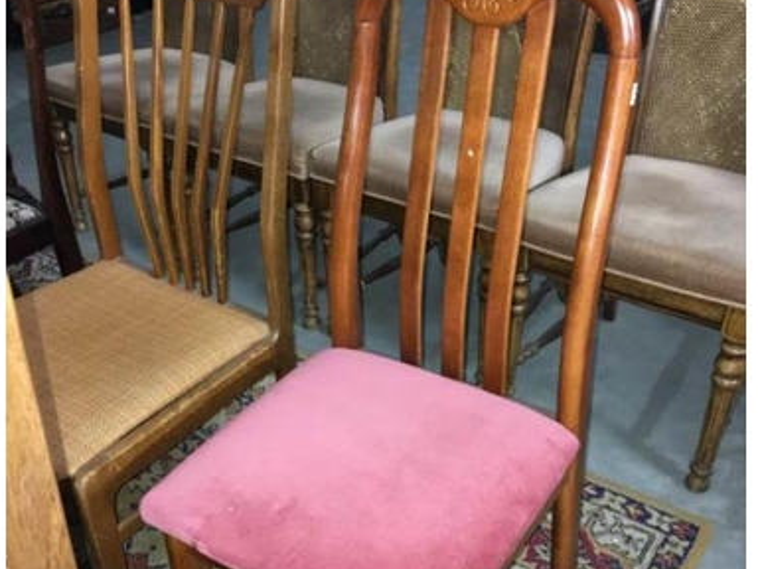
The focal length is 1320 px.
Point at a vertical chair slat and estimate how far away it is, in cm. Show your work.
Pixel: (516, 192)
Opposite edges: (492, 390), (547, 2)
Size in the image = √((547 − 492)² + (390 − 2)²) = 392 px
Physical size ≈ 46.6 cm
Depth = focal length × physical size / size in the image = 1320 × 46.6 / 392 = 156.9 cm
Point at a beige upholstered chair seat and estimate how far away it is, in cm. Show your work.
Pixel: (449, 145)
Opposite edges: (310, 162), (561, 159)
Size in the image = √((561 − 310)² + (162 − 159)²) = 251 px
Physical size ≈ 43.2 cm
Depth = focal length × physical size / size in the image = 1320 × 43.2 / 251 = 227.2 cm
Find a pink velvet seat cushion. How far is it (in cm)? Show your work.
Pixel: (370, 494)
Opposite edges: (145, 498), (555, 490)
Size in the image = √((555 − 145)² + (498 − 490)²) = 410 px
Physical size ≈ 47.4 cm
Depth = focal length × physical size / size in the image = 1320 × 47.4 / 410 = 152.6 cm
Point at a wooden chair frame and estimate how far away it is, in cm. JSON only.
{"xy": [488, 10], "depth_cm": 154.3}
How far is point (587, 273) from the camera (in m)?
1.569
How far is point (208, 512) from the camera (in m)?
1.529
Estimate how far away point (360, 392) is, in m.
1.656
